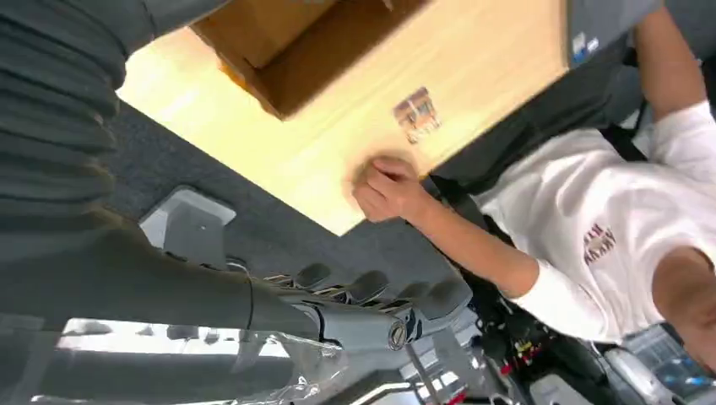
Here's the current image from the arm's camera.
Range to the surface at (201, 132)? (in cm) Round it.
37 cm

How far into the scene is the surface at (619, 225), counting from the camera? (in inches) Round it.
29 in

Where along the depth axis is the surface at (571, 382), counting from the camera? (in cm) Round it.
144 cm

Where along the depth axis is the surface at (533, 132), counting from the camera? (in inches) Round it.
34 in

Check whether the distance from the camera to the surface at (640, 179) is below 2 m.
yes

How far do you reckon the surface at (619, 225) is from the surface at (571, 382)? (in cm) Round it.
103 cm

